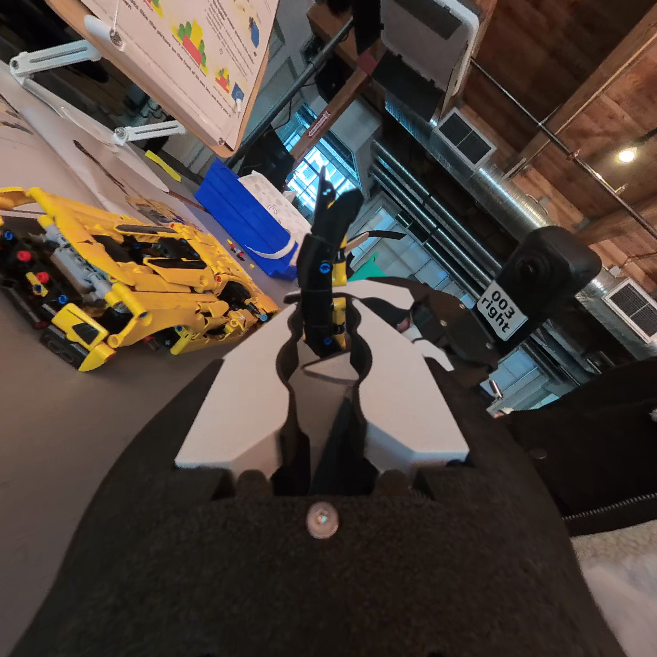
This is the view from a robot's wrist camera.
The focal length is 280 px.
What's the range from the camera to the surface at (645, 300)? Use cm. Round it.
roughly 292 centimetres

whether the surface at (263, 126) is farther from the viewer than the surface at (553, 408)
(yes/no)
yes

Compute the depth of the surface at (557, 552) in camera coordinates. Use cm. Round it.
roughly 5 centimetres

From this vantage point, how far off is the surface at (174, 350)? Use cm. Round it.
roughly 22 centimetres

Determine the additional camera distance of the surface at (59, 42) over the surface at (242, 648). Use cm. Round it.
roughly 150 centimetres

